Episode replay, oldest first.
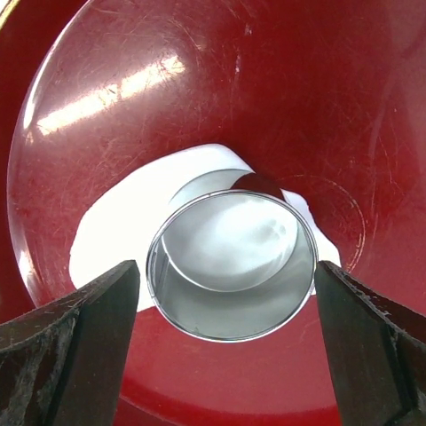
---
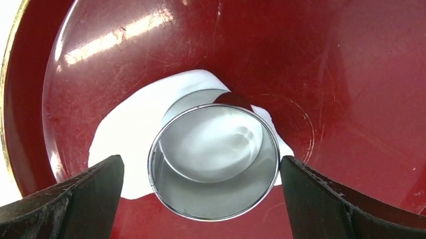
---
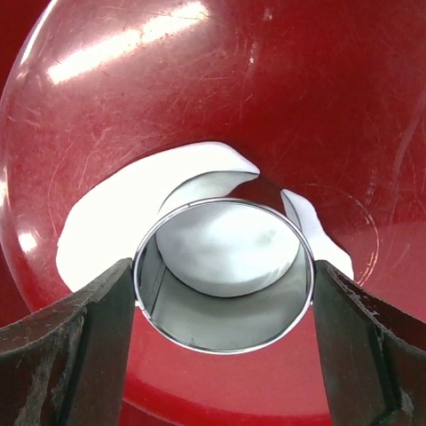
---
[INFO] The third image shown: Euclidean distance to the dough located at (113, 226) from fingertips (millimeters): 59
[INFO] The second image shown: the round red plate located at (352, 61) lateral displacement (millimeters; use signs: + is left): -92
